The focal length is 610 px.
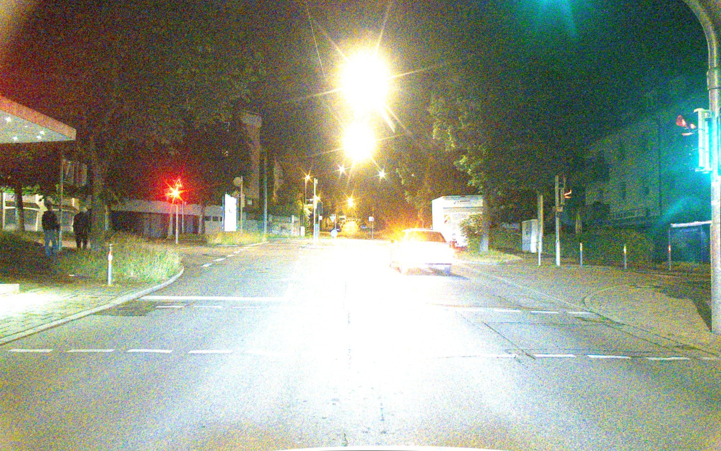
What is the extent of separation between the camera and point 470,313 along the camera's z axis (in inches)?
427

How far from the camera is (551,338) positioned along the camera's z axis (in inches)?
335

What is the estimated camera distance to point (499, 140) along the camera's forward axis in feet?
93.2

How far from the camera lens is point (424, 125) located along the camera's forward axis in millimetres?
42903

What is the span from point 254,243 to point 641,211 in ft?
82.2

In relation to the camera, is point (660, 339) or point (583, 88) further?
point (583, 88)

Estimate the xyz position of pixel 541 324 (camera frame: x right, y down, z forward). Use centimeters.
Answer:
(281, 157, 975)

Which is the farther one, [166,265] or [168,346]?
[166,265]

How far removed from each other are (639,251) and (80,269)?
906 inches

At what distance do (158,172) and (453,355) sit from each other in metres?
42.2

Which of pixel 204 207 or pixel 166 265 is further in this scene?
pixel 204 207

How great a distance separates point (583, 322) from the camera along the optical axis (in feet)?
33.0

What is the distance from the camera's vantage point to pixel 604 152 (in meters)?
45.3

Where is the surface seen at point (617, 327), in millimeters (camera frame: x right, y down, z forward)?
(3954, 1590, 9552)

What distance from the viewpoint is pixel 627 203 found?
135 ft

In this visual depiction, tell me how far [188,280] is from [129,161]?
27.9 meters

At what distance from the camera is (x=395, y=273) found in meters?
19.9

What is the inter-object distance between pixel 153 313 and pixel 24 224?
34.0 m

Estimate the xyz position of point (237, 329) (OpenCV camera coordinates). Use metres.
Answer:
(-1.90, 1.51, 8.93)

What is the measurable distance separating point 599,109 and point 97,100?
21422 mm

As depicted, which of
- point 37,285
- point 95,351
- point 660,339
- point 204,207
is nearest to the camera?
point 95,351

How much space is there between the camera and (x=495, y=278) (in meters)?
18.8

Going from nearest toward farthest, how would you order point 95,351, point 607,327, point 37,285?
point 95,351, point 607,327, point 37,285
